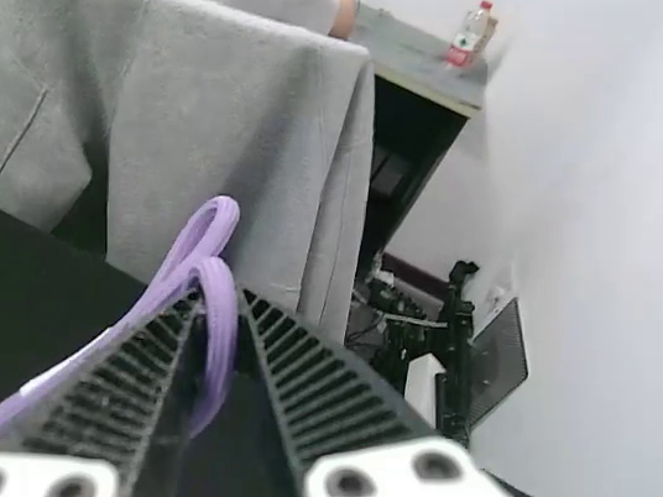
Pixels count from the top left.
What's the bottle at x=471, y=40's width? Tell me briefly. I'd put it at 89 millimetres.
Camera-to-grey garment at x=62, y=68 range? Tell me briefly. Roughly 630 millimetres.
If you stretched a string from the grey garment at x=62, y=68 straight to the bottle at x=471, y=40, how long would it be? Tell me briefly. ~1427 millimetres
